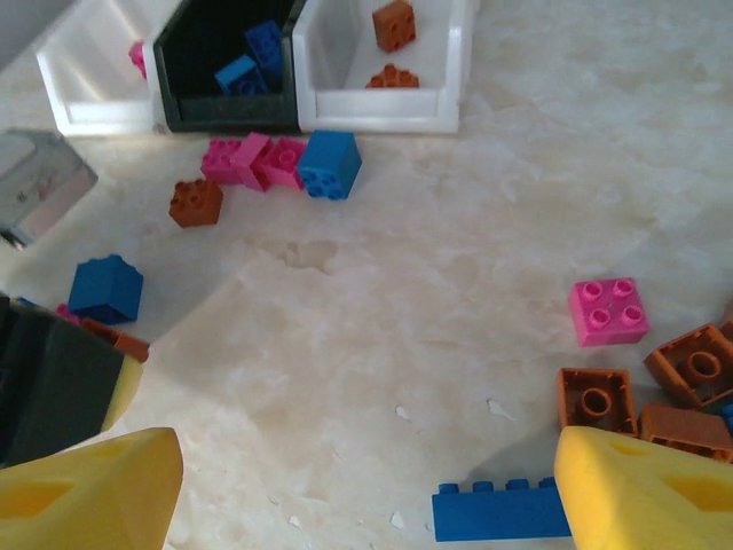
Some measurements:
Operator: If a robot misplaced the pink lego at (607,308) onto the blue brick at (108,285)'s location, which direction in the image fixes it, left or right?
Robot: right
Operator: If I poke the right side of the blue lego at (329,165), as seen in the image, does it move closer to the pink lego at (607,308)?
Robot: no
Operator: Suppose a robot drags the blue brick at (108,285) a little to the left. Relative to the image, is that toward the centre or away from the centre?
Robot: away from the centre
Operator: In image coordinates where y increases downward, which object has the smaller y value: the blue brick at (108,285) or the blue lego at (329,165)?
Robot: the blue lego
